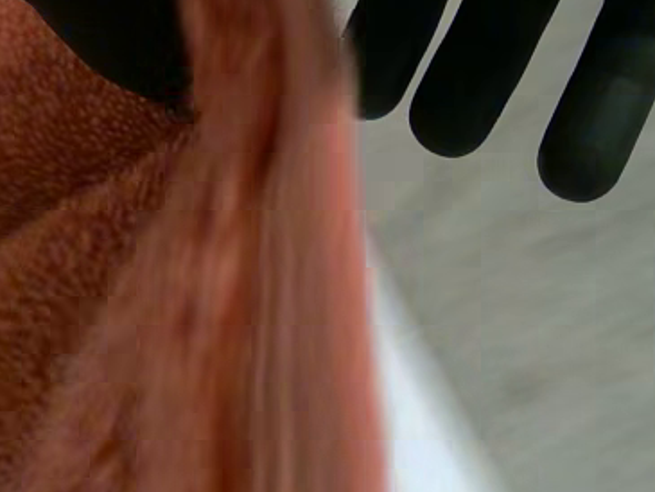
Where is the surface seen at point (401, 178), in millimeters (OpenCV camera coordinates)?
(67, -62, 637)

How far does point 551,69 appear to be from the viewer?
562mm

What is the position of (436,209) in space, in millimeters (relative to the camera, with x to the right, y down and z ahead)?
(96, -33, 618)

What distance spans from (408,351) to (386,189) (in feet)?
0.47

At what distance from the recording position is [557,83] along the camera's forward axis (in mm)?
560

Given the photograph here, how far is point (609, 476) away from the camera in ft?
1.79

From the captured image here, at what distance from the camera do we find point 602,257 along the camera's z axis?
54.6 centimetres

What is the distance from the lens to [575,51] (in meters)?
0.55

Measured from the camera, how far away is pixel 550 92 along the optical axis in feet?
1.85

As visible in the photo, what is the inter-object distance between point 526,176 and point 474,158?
0.05 m

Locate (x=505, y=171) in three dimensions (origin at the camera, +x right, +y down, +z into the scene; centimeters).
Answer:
(14.9, -6.3, 58.5)

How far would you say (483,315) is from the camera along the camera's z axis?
0.60m

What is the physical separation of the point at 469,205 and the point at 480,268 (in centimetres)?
5.4

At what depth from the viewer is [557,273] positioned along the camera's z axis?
22.20 inches

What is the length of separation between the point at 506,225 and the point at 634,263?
0.10 metres

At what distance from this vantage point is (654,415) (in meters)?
0.53
